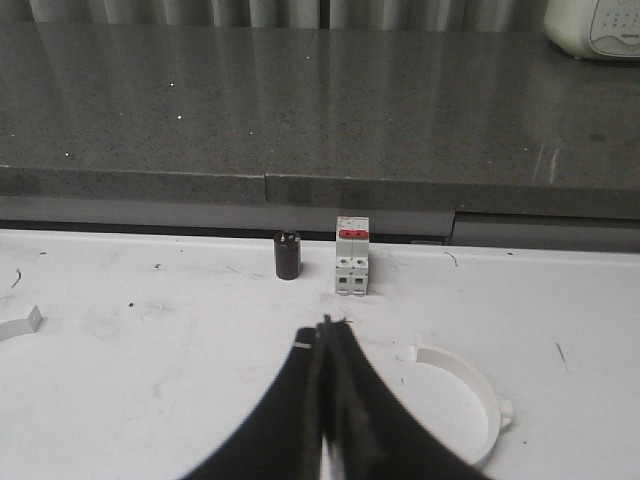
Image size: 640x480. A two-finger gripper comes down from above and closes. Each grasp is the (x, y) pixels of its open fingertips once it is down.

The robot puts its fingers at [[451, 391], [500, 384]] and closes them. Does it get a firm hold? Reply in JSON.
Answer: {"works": true}

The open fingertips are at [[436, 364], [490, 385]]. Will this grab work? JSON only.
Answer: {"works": false, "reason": "finger_hits_object"}

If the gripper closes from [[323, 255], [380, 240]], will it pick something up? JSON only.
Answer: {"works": true}

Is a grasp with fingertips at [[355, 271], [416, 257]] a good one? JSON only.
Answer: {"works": false, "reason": "slips"}

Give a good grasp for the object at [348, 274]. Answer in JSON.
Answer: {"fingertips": [[326, 251], [377, 252]]}

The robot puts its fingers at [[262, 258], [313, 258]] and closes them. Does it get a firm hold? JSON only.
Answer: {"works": true}

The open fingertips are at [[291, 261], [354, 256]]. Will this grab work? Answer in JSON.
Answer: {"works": false, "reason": "finger_hits_object"}

